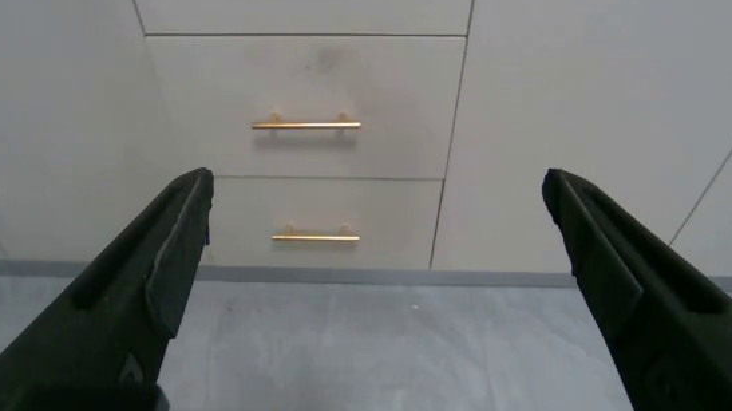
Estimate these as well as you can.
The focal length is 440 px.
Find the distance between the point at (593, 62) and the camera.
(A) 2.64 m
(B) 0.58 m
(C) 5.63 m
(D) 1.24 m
B
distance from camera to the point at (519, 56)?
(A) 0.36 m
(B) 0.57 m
B
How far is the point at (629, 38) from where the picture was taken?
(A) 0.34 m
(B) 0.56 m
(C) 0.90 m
B
